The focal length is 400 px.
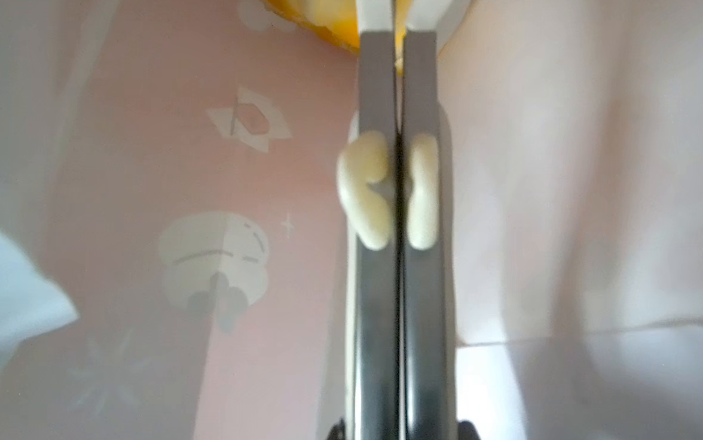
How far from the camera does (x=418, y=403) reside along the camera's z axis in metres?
0.074

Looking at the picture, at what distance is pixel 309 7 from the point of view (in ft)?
0.542

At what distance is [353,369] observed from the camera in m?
0.077

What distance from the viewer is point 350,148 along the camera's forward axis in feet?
0.264

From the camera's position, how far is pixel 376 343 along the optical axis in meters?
0.077

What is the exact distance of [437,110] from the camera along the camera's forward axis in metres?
0.084

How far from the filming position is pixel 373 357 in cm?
7.6

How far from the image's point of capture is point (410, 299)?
0.078 metres
